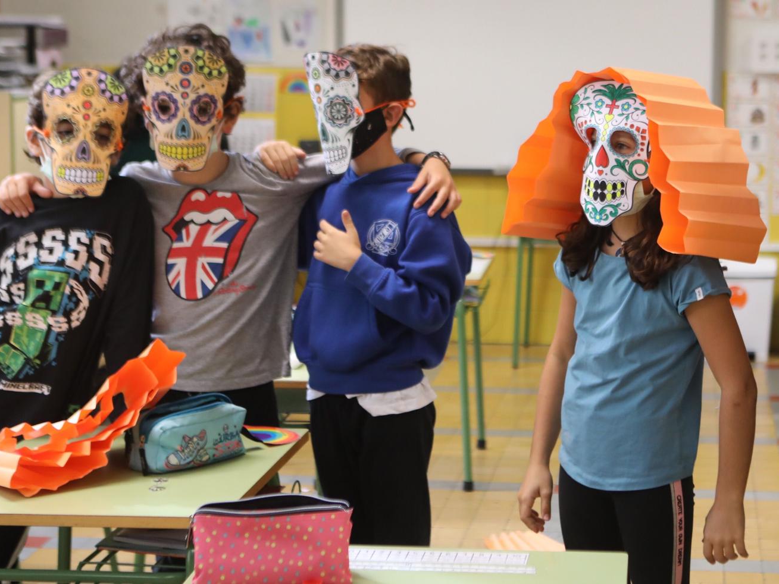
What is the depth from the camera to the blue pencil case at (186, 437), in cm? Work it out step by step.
Opposite edges: (127, 448), (244, 421)
Actual size parallel to the image plane ≈ 21.6 cm
Size in the image = √((244 − 127)² + (448 − 421)²) = 120 px
Focal length ≈ 1050 px
Distance = focal length × actual size / size in the image = 1050 × 21.6 / 120 = 189.0 cm
